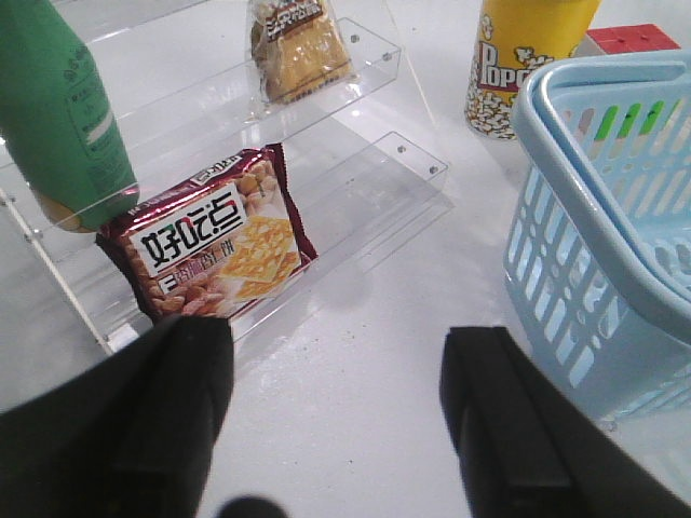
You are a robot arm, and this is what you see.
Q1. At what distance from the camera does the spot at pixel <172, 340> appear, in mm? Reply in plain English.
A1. From the viewpoint of this photo, the spot at pixel <172, 340> is 106 mm away.

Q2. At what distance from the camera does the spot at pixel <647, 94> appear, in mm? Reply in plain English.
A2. From the viewpoint of this photo, the spot at pixel <647, 94> is 396 mm away.

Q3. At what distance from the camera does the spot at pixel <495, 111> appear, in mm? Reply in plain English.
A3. From the viewpoint of this photo, the spot at pixel <495, 111> is 585 mm away.

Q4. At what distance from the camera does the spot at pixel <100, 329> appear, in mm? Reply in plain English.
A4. From the viewpoint of this photo, the spot at pixel <100, 329> is 436 mm away.

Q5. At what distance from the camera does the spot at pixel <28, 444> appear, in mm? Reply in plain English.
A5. From the viewpoint of this photo, the spot at pixel <28, 444> is 69 mm away.

